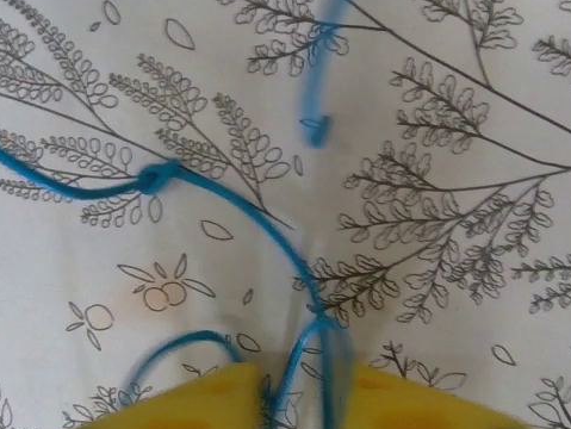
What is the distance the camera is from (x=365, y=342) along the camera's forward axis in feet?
0.303

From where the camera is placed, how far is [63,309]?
0.095 meters

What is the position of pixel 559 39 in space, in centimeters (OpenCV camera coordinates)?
(4.8, -3.1, 8.1)

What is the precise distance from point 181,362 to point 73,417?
0.028 m

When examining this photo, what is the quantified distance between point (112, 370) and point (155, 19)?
0.070 m

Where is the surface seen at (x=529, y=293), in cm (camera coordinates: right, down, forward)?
(4.7, 1.5, 8.9)

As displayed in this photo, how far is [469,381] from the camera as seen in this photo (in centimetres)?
9.2

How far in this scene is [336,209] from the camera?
0.088 meters

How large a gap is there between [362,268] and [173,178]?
4.0 centimetres

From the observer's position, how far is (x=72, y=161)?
90 mm

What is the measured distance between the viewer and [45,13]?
0.279 feet

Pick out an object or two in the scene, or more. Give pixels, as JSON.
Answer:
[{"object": "knotted blue cable", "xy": [157, 175]}]

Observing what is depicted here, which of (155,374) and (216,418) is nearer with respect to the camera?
(216,418)

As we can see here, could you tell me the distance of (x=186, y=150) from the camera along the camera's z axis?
0.088 metres

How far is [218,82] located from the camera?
85 mm

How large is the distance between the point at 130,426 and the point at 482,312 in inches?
2.58

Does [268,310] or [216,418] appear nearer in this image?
[216,418]
